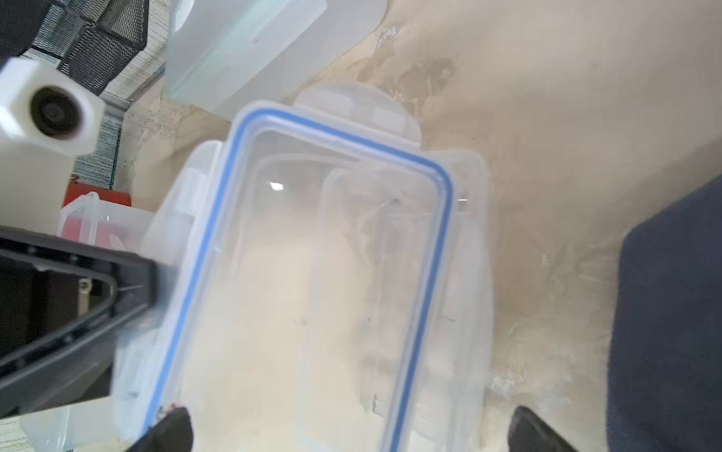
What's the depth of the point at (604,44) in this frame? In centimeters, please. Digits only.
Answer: 15.5
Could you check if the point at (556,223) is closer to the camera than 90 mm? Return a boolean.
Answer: false
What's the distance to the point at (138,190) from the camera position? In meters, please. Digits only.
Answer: 0.496
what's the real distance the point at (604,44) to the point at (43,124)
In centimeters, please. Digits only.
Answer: 24.7
